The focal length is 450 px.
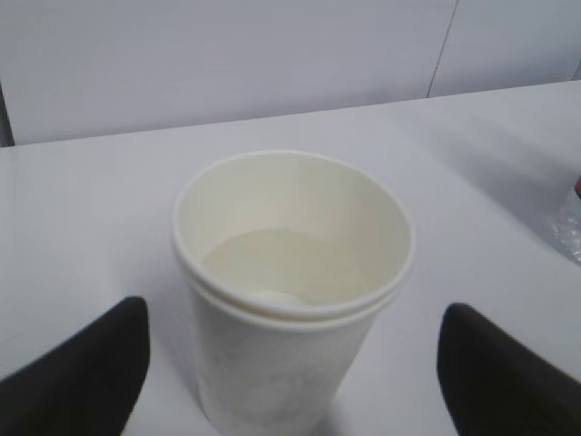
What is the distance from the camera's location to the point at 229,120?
14.88 inches

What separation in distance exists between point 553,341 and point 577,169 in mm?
223

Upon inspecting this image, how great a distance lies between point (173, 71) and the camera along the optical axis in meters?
0.327

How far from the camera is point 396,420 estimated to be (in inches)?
6.64

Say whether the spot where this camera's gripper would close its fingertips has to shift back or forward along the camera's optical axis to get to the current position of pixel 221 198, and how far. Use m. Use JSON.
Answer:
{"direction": "forward", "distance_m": 0.027}

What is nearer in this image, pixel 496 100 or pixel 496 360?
pixel 496 360

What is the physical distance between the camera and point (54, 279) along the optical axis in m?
0.203

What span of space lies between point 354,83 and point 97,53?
23.2cm

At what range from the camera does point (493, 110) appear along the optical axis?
47.2cm

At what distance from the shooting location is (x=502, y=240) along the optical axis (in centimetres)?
27.7

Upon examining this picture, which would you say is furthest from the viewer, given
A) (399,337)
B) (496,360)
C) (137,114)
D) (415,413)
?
(137,114)

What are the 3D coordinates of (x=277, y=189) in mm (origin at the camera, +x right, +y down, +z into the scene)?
(-5, -5, 162)

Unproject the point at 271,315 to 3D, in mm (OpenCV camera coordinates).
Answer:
(-4, 25, 101)

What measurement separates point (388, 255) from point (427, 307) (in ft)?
0.303

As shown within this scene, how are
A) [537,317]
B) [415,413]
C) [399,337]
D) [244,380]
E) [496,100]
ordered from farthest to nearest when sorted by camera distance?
[496,100], [537,317], [399,337], [415,413], [244,380]

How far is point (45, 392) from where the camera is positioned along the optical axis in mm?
75

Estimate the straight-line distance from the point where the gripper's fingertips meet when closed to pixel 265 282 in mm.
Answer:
68

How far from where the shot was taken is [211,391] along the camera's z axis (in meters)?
0.142

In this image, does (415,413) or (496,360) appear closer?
(496,360)

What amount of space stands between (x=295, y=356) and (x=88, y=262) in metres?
0.143

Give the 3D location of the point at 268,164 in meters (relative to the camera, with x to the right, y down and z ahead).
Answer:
(-0.008, -0.013, 0.156)

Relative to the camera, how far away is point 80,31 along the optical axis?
0.922 ft

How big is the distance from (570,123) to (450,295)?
1.144ft

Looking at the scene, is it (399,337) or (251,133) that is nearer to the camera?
(399,337)

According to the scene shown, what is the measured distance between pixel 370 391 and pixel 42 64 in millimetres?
266

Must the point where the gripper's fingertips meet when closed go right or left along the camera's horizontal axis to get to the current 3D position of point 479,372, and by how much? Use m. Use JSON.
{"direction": "right", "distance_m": 0.039}

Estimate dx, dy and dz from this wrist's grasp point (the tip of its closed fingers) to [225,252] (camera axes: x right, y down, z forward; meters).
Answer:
(-0.026, -0.014, 0.041)
